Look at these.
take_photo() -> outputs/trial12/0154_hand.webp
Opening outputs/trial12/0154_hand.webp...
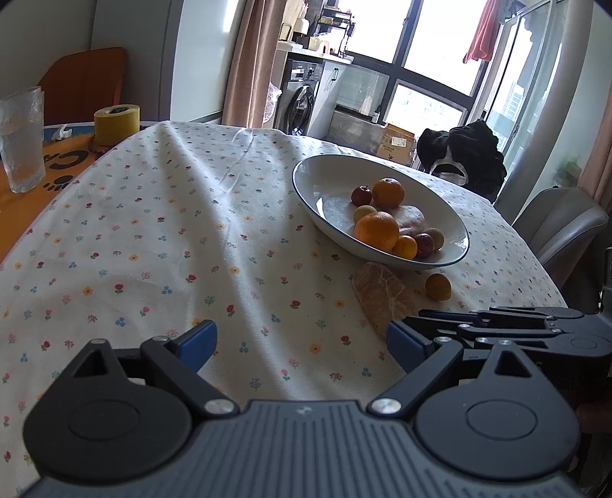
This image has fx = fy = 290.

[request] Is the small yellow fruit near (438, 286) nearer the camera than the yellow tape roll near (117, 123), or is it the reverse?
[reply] the small yellow fruit
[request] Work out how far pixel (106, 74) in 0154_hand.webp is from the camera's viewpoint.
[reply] 0.643 metres
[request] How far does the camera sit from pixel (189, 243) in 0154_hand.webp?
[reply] 0.225 metres
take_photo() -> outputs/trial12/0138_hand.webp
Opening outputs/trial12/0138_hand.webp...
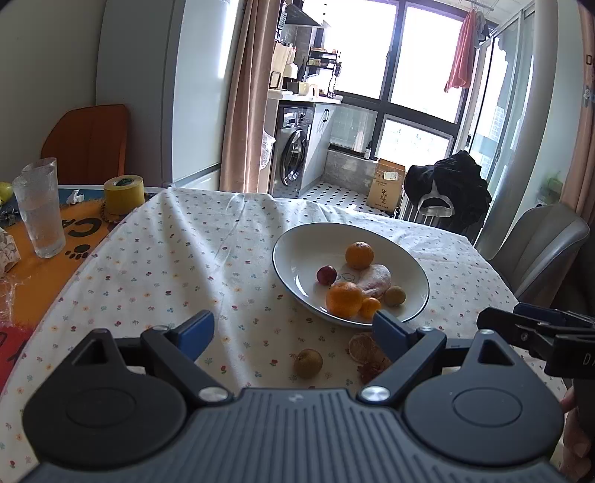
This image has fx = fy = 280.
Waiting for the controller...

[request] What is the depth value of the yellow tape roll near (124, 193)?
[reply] 0.415 metres
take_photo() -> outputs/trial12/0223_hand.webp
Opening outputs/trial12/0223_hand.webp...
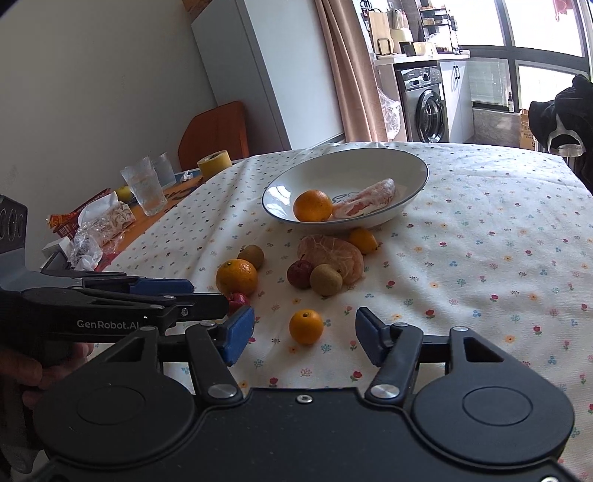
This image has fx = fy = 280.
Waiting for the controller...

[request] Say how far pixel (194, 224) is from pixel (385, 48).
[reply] 1.685 metres
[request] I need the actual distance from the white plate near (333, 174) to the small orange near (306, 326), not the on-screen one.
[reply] 0.270 metres
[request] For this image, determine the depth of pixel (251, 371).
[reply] 0.188 metres
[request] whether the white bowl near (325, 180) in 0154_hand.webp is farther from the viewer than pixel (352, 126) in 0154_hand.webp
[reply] no
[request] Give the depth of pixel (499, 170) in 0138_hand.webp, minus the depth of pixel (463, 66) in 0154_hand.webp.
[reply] -0.670 metres
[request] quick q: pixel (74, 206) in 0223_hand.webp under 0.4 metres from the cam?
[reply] no
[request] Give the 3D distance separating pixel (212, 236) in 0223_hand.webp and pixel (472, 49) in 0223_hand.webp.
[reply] 2.877 metres
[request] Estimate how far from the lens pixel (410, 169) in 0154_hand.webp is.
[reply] 0.517 metres
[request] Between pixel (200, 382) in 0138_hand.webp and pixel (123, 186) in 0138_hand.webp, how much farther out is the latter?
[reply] 0.358 metres
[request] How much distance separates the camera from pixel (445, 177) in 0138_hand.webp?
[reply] 1.122 metres
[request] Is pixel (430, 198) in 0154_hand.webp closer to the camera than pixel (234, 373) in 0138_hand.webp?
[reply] no
